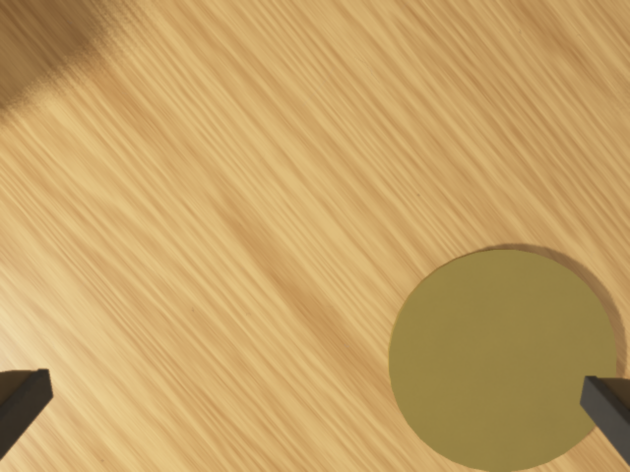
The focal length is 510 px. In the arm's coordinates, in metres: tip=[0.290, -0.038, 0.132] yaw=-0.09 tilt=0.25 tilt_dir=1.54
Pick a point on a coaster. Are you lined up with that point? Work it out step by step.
Coaster: pixel (499, 359)
Going straight down, the gripper lands at: (321, 288)
Gap right in the picture ≈ 0.075 m
Gap up in the picture ≈ -0.028 m
Picture right, in the arm's axes = (cos(yaw), sin(yaw)) = (cos(-0.09), sin(-0.09)) = (0.996, -0.090)
Picture up, in the arm's axes = (-sin(yaw), cos(yaw)) = (0.090, 0.996)
Move = gap right * picture right + gap up * picture up = 0.075 * (0.996, -0.090) + (-0.028) * (0.090, 0.996) = (0.072, -0.035) m
Goal = tip + move = (0.290, -0.038) + (0.072, -0.035) = (0.362, -0.073) m
Length of the move = sqrt(0.072^2 + (-0.035)^2) = 0.080 m
Lined up (within 0.02 m)? 0.080 >= 0.02, so no
